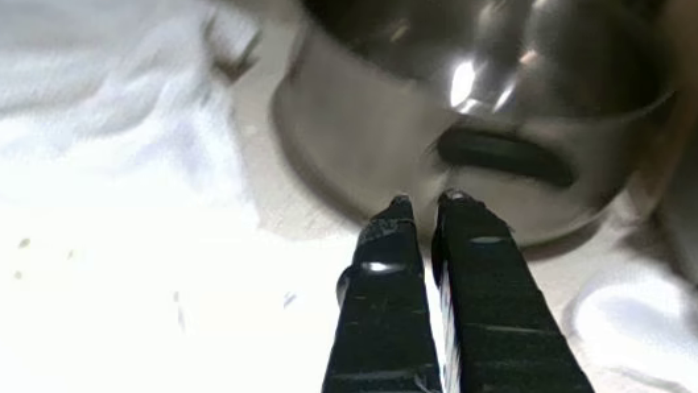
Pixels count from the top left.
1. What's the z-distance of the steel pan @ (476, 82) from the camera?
It's 64.6cm away.
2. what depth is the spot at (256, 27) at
That's 66.8cm.
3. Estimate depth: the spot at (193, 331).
I'd estimate 42.9cm.
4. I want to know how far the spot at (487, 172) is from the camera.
Looks like 42.6cm.
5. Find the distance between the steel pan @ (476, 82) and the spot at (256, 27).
I'd say 17.6cm.
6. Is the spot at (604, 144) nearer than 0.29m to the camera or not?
Nope
